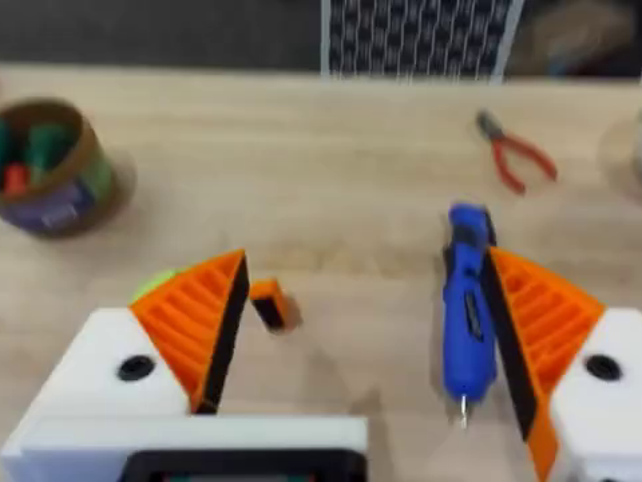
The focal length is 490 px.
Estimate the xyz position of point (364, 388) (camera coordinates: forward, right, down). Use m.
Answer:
(0.450, 0.040, 0.136)

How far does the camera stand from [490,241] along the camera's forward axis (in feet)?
1.58

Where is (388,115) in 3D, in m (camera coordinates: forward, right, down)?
(0.633, 0.089, -0.164)

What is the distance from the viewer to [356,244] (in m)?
0.53

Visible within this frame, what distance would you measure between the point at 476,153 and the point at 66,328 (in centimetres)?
49.2

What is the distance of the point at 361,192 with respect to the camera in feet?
1.87

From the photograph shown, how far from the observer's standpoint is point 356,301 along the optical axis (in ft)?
1.63

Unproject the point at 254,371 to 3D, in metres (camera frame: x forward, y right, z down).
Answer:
(0.471, -0.062, 0.123)

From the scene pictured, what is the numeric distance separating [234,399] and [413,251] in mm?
232

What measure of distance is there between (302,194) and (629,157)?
0.39m

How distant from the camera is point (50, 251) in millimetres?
568

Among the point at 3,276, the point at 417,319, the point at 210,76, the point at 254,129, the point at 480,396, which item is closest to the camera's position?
the point at 480,396

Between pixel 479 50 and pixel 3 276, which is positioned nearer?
pixel 3 276

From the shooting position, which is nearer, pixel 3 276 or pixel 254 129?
pixel 3 276

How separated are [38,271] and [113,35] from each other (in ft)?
6.84

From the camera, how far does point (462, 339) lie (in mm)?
419

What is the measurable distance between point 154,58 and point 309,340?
7.282 feet

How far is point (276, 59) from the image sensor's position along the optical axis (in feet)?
7.21

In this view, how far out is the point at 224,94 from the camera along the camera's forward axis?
684 millimetres

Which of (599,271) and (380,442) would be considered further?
(599,271)

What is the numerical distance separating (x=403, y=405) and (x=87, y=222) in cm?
39.8

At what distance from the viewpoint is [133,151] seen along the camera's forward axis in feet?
2.10

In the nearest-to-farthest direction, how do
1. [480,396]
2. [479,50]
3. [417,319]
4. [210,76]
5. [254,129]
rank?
[480,396] < [417,319] < [254,129] < [210,76] < [479,50]
